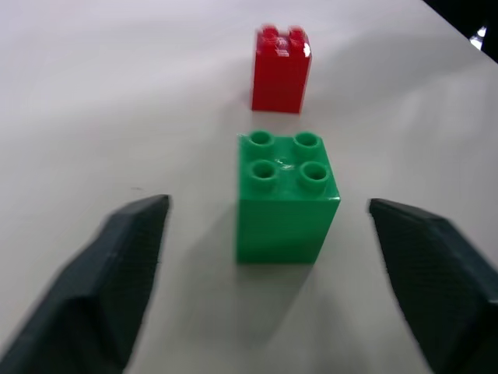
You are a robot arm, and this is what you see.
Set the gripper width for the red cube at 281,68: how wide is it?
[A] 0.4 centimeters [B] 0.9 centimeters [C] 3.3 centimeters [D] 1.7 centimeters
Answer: [C] 3.3 centimeters
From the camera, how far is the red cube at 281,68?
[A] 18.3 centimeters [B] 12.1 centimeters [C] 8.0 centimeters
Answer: [A] 18.3 centimeters
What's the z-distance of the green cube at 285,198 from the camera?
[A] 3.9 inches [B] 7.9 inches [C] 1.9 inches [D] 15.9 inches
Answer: [A] 3.9 inches
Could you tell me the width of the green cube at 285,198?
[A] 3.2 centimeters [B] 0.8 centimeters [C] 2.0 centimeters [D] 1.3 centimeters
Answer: [A] 3.2 centimeters
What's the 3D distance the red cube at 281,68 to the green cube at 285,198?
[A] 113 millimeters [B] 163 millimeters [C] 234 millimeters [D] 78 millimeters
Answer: [A] 113 millimeters
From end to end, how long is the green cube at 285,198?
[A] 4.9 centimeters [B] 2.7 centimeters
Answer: [A] 4.9 centimeters
